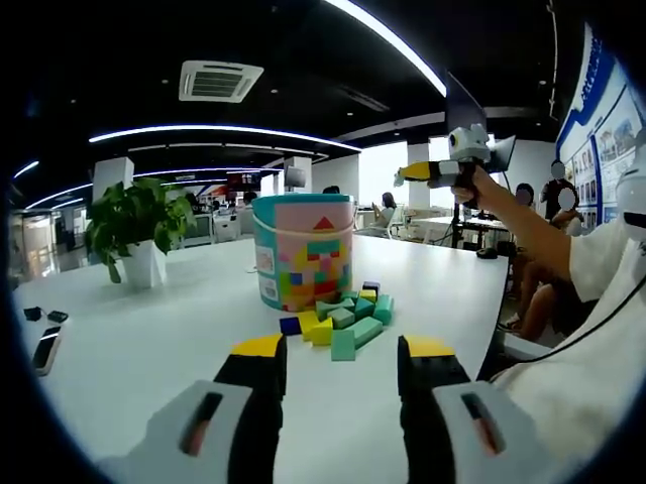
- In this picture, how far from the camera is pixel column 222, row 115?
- approximately 3.014 m
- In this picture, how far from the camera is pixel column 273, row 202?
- approximately 0.326 m
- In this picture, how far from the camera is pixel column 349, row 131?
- approximately 4.784 m
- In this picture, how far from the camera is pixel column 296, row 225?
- approximately 0.328 m
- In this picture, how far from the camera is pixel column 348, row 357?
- approximately 0.237 m
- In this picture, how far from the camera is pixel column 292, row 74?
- approximately 2.206 m
